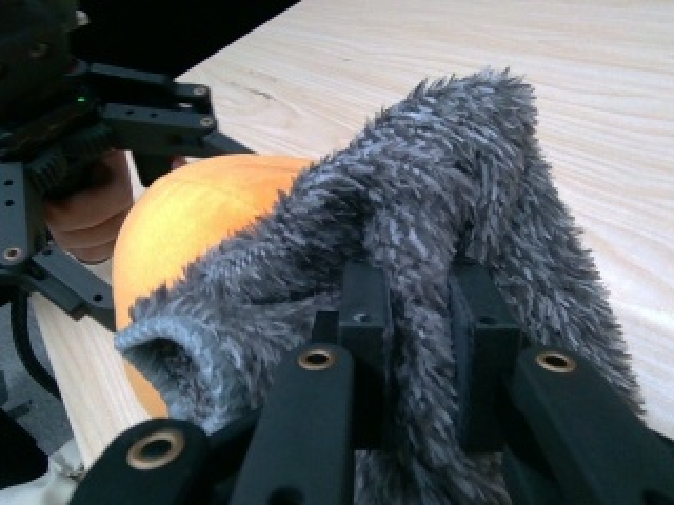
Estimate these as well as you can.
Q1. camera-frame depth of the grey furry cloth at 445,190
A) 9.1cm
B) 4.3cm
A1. A

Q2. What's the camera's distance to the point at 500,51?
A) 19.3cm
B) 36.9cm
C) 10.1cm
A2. B

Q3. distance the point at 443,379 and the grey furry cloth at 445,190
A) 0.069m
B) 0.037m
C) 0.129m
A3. B

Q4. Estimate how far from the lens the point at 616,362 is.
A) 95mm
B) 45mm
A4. A

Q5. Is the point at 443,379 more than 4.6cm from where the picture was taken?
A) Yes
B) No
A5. A

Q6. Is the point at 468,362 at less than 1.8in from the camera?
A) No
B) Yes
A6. A

